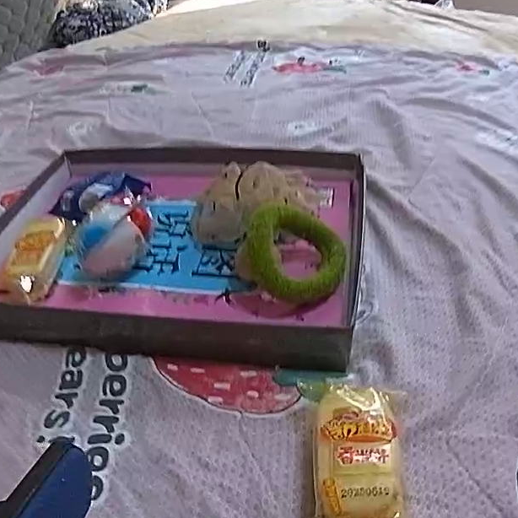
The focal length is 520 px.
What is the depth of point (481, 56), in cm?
83.4
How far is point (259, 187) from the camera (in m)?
0.368
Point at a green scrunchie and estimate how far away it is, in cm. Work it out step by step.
Location: (268, 221)
Edges: (246, 233), (341, 280)
Size in the image = sqrt((341 - 246)^2 + (280 - 233)^2) = 106 px
Physical size: about 6.9 cm
Depth = focal length * physical size / size in the image = 520 * 6.9 / 106 = 33.8 cm
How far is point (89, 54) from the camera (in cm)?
82.7
